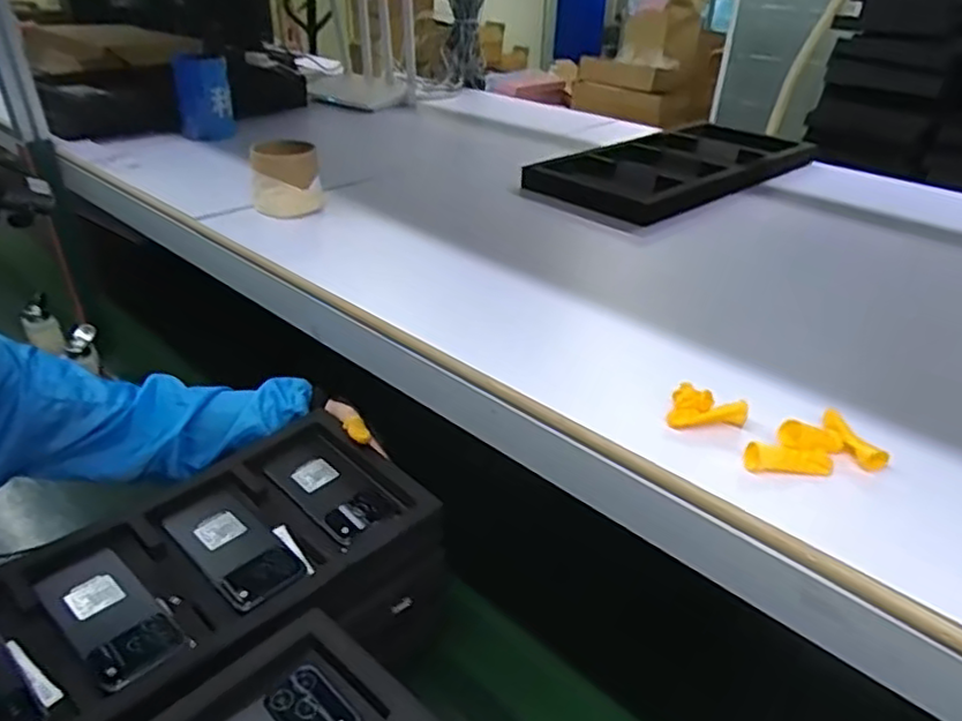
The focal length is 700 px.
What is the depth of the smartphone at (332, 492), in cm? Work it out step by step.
Opposite edges: (286, 451), (370, 530)
Real size across the view: about 12.4 cm
Size in pixels = sqrt((370 - 286)^2 + (530 - 451)^2) = 115 px
Depth = focal length * real size / size in pixels = 700 * 12.4 / 115 = 75.5 cm
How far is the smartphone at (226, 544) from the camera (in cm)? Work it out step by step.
Opposite edges: (196, 502), (276, 593)
Real size across the view: about 11.8 cm
Size in pixels = sqrt((276 - 196)^2 + (593 - 502)^2) = 121 px
Depth = focal length * real size / size in pixels = 700 * 11.8 / 121 = 68.3 cm
